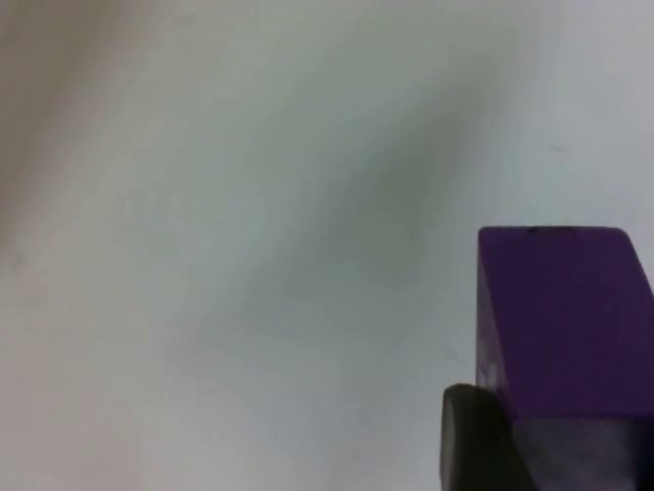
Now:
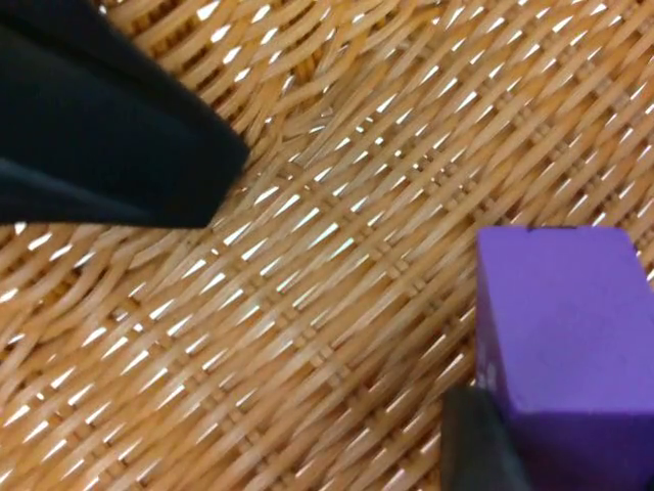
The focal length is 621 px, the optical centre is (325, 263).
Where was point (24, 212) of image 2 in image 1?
out of view
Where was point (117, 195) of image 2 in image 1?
out of view
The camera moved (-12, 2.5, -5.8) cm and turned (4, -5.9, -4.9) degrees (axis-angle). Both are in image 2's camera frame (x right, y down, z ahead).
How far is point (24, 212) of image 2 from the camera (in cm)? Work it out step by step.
Same point in image 1: out of view, so can't triangulate
Depth by eye: about 11.0 cm
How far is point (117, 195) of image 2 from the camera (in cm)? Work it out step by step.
Same point in image 1: out of view, so can't triangulate
Depth by eye: about 11.4 cm
